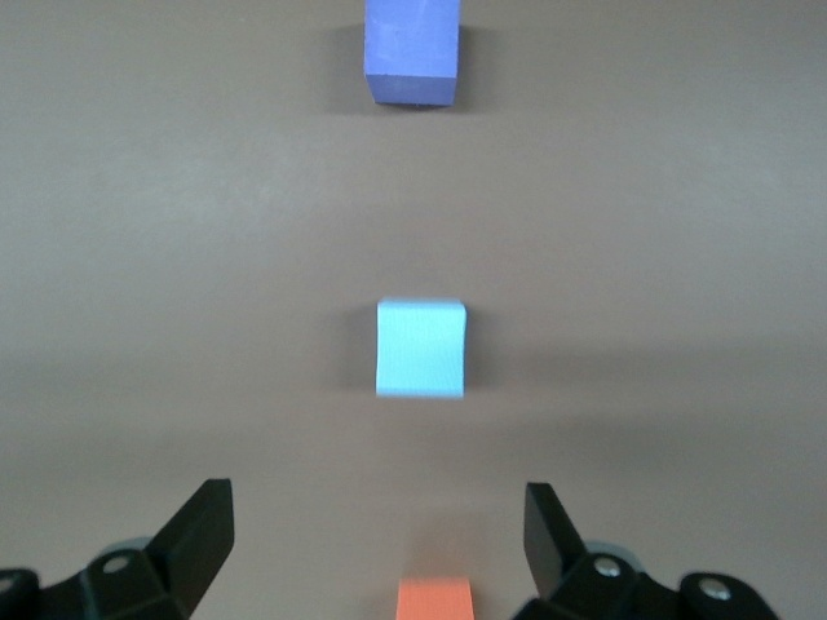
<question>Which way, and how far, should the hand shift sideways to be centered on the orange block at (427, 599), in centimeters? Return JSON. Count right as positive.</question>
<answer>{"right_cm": 2.1}</answer>
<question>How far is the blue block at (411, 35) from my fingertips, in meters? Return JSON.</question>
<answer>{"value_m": 0.283}</answer>
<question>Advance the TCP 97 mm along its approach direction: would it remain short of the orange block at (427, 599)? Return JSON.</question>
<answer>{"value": true}</answer>
